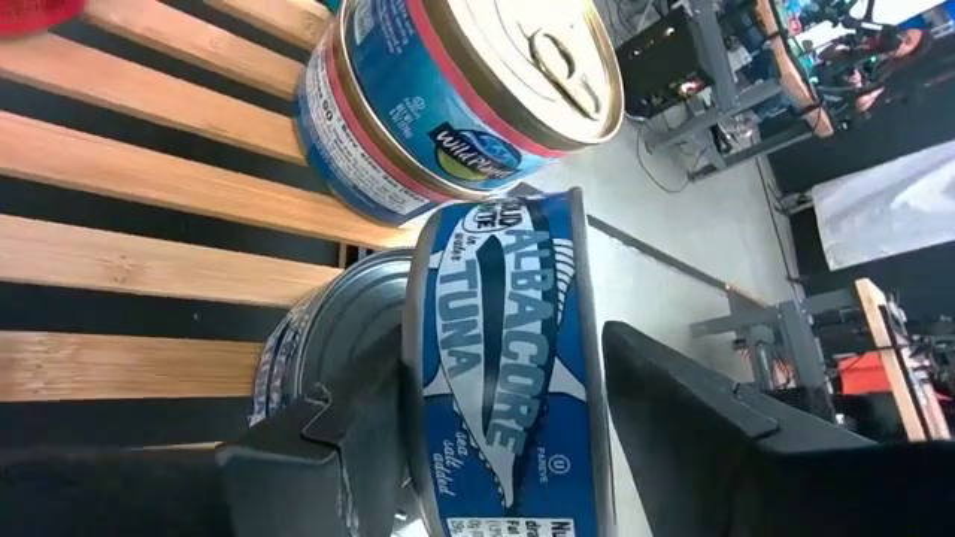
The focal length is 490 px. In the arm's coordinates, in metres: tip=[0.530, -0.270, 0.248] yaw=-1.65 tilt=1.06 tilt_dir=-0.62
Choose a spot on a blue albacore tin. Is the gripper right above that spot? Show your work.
Blue albacore tin: at (500, 358)
Spot straight below the gripper: (352, 401)
Offset right in the image ≈ -0.018 m (as if seen from straight overhead; perspective puts the point's pixel right of the landing spot)
Offset up in the image ≈ -0.008 m (as if seen from straight overhead; perspective puts the point's pixel above the landing spot)
Image right, in the arm's axes = (cos(yaw), sin(yaw)) = (cos(-1.65), sin(-1.65)) = (-0.079, -0.997)
Image up, in the arm's axes = (-sin(yaw), cos(yaw)) = (0.997, -0.079)
Move = offset right · image right + offset up · image up = -0.018 · (-0.079, -0.997) + (-0.008) · (0.997, -0.079) = (-0.007, 0.019) m
Goal = tip + move = (0.530, -0.270) + (-0.007, 0.019) = (0.523, -0.251) m
Length of the move = √((-0.007)² + 0.019²) = 0.02025 m
Lined up (within 0.02 m)? 0.02025 ≥ 0.02, so no
